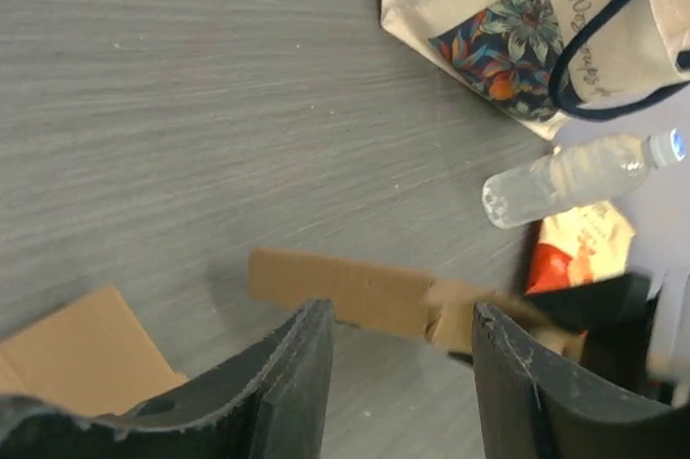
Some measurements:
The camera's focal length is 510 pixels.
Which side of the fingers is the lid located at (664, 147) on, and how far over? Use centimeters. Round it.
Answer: right 24
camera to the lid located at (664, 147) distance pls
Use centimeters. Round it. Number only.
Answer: 47
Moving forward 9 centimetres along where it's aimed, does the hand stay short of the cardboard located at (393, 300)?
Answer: Nope
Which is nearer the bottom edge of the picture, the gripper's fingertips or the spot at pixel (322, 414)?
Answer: The spot at pixel (322, 414)
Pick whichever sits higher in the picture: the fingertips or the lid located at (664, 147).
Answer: The lid located at (664, 147)
